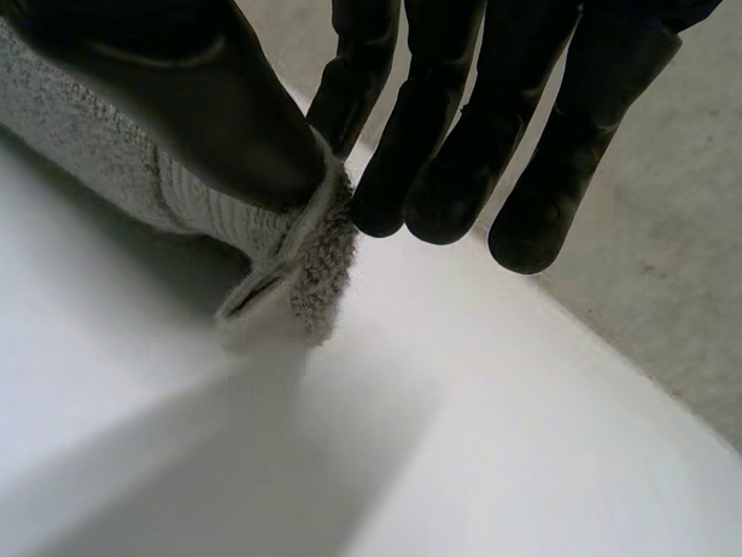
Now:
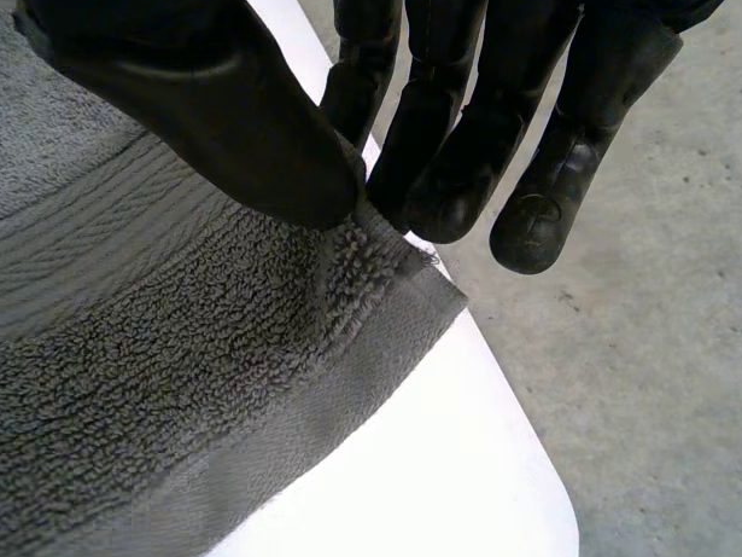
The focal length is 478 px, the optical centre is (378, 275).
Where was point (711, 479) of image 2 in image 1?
out of view
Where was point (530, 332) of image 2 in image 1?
[630, 311]
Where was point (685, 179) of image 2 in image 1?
[709, 139]
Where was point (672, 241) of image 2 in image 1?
[720, 191]
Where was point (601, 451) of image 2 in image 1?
[740, 391]
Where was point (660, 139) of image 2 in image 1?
[673, 117]
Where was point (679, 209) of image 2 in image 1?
[715, 164]
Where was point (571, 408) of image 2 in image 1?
[695, 363]
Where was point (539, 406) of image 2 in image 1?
[666, 371]
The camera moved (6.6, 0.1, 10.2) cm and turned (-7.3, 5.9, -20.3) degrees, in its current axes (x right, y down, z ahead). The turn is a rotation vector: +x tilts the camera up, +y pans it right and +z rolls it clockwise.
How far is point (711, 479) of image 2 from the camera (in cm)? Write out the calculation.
Match in image 1: out of view, so can't triangulate
Depth by eye ≈ 49.9 cm
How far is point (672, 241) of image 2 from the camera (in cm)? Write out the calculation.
Match in image 1: (720, 191)
Lens distortion: small
Corrected for the turn = (720, 191) rotated by (7.3, -5.9, 20.3) degrees = (673, 246)
Parallax in y = 246 − 241 = 5 px, too small to triangulate
Depth by eye ≈ 48.0 cm
